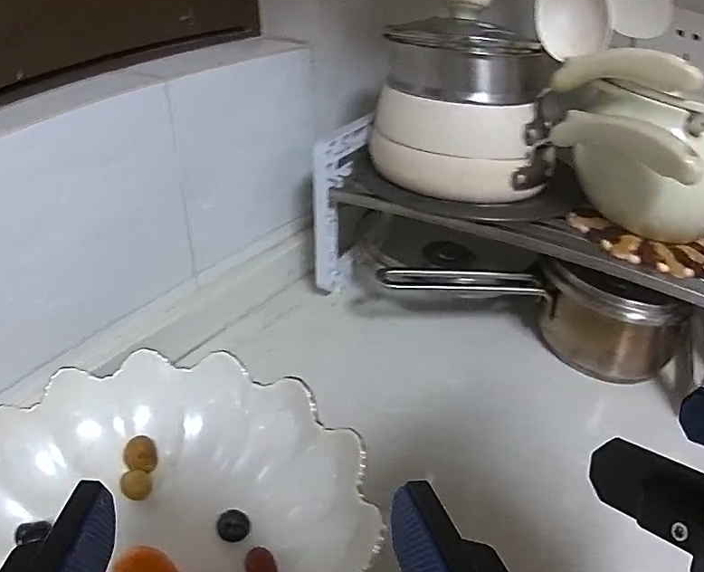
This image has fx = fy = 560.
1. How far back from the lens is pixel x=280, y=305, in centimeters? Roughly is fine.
57
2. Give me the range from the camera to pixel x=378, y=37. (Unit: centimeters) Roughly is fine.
61
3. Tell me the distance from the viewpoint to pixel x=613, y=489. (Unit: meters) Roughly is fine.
0.13
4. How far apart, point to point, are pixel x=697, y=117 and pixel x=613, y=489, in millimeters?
352
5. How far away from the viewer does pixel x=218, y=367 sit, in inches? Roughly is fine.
15
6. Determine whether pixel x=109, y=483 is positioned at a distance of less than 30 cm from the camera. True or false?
False.
